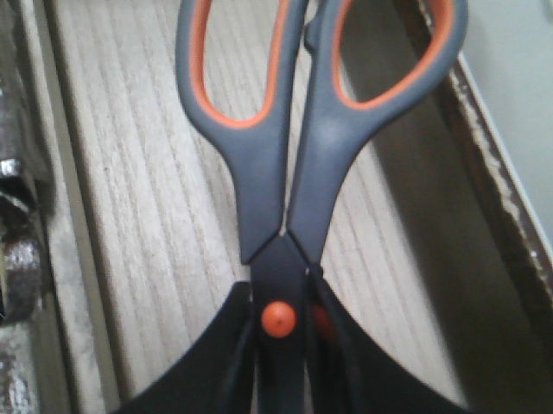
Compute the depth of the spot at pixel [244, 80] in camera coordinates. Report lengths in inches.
about 9 inches
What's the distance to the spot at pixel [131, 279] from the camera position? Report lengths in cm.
about 18 centimeters
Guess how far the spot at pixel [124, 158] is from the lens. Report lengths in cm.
about 19 centimeters
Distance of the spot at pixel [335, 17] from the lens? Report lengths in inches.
about 4 inches
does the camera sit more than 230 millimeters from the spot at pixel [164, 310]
no
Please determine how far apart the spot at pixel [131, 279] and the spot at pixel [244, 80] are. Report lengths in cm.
about 12 centimeters
